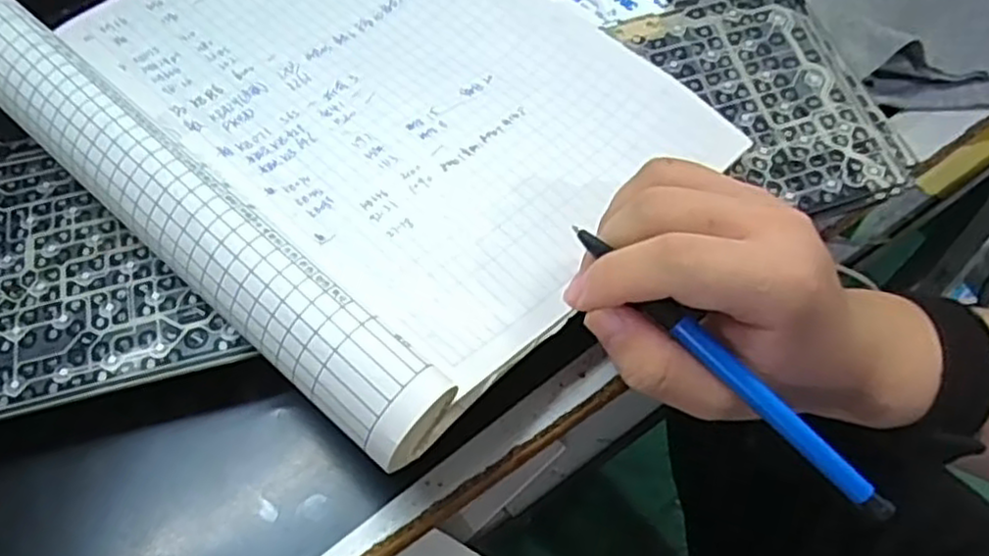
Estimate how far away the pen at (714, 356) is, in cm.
25.1
